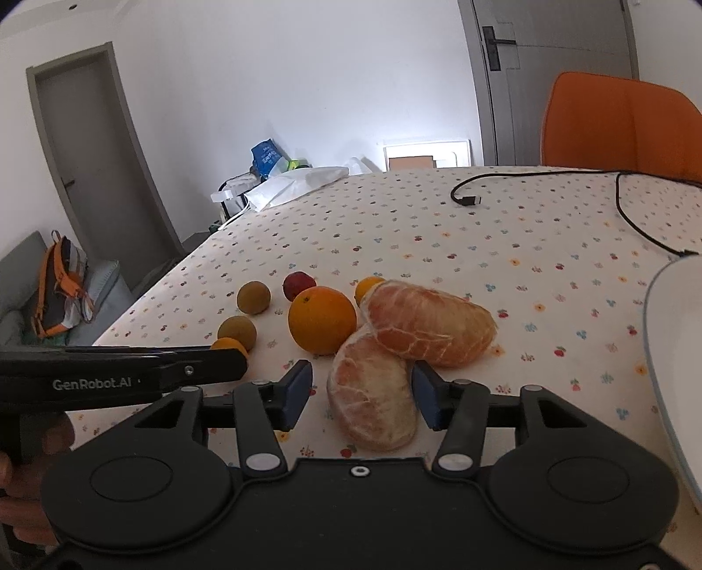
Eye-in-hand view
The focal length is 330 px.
So how far away from us is the point at [369, 194] in this picture? (Unit: centimetres) Roughly is fine. -> approx. 42 cm
So how far away from us is the point at [285, 249] in this picture? (Unit: centimetres) Roughly is fine. -> approx. 34 cm
So how far away from us is the point at [199, 366] in this picture? (Unit: centimetres) Roughly is fine. -> approx. 13 cm
So how far away from us is the point at [524, 199] in this picture? (Unit: centimetres) Roughly is fine. -> approx. 32 cm
So how far away from us is the point at [349, 72] in this picture? (Unit: centimetres) Roughly is fine. -> approx. 145 cm
So how far away from us is the point at [106, 172] in this picture? (Unit: centimetres) Roughly is fine. -> approx. 184 cm
